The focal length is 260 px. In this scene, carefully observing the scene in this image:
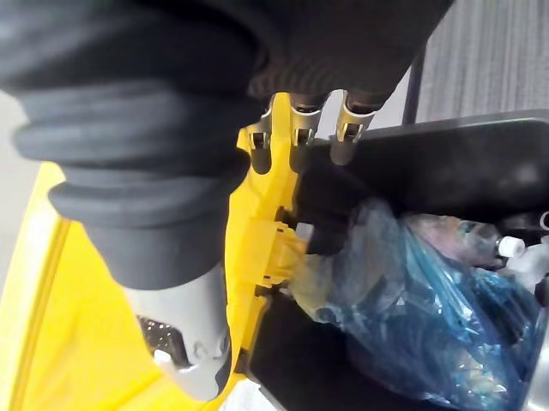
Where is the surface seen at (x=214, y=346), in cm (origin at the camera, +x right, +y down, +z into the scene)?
(-1.5, 3.9, 7.6)

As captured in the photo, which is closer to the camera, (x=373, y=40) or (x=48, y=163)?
(x=373, y=40)

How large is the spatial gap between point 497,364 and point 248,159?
38.7 centimetres

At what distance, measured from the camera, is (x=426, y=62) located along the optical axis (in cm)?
70.7

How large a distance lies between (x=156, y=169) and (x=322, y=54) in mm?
52

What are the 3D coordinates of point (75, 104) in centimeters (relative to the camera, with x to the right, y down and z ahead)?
(-3.3, -1.9, 4.5)

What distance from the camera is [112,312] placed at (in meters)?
0.197

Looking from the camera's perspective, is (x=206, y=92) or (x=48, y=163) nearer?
(x=206, y=92)

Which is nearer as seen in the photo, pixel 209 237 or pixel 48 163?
pixel 209 237

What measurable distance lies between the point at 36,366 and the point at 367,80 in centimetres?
25.7

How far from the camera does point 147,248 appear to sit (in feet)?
0.196

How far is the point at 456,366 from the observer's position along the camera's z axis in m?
0.308

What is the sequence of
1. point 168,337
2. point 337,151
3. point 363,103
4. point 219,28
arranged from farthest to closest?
point 337,151, point 363,103, point 168,337, point 219,28

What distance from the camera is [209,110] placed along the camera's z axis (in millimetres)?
52

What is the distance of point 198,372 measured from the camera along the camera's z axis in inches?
3.00

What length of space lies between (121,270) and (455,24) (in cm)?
95.1

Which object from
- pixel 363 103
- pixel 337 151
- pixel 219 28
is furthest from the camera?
pixel 337 151

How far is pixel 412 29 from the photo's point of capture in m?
0.067

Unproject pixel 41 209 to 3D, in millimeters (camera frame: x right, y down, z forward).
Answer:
(-134, -3, 153)

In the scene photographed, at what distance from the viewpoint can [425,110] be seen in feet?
2.223

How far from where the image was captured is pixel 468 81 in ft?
2.008

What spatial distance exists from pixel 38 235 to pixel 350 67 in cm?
19.3

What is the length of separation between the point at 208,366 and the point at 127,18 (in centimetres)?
8.4
